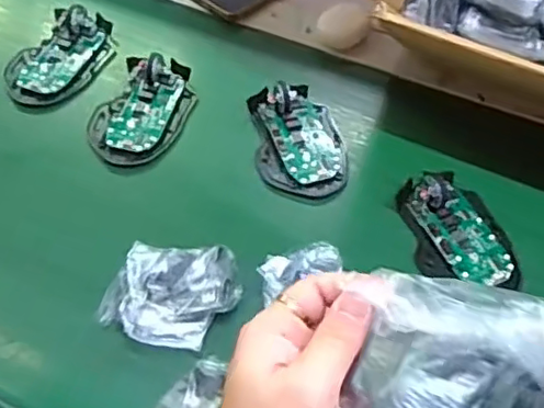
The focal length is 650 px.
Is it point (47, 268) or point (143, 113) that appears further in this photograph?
point (47, 268)

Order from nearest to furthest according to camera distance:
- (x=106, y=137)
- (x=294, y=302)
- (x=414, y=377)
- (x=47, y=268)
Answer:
1. (x=414, y=377)
2. (x=294, y=302)
3. (x=106, y=137)
4. (x=47, y=268)

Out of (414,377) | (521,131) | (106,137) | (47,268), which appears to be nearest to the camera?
(414,377)

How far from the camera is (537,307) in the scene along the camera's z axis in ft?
0.979

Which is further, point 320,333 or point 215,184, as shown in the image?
point 215,184

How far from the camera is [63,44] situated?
59.6cm

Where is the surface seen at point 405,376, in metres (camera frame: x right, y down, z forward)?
(0.063, 0.082, 0.307)

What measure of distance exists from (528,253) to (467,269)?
0.100 metres

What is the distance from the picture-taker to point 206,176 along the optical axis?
102.4cm

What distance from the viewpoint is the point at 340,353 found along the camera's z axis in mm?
317

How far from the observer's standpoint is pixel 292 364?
317mm

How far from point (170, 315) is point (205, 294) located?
28mm

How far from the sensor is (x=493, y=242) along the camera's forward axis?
484 mm

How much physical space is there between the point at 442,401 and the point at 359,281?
0.070 meters

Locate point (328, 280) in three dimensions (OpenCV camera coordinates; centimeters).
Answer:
(3.0, 4.0, 34.4)

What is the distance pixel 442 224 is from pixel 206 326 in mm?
192

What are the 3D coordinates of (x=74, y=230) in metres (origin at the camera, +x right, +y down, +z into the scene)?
(-0.291, 0.040, 0.979)

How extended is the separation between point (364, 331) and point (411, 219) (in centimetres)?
18.6

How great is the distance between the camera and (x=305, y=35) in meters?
0.629

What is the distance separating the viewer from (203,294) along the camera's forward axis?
0.450m

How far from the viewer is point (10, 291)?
0.949m

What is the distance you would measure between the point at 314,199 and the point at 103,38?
0.837 feet

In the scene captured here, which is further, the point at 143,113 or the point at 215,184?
the point at 215,184
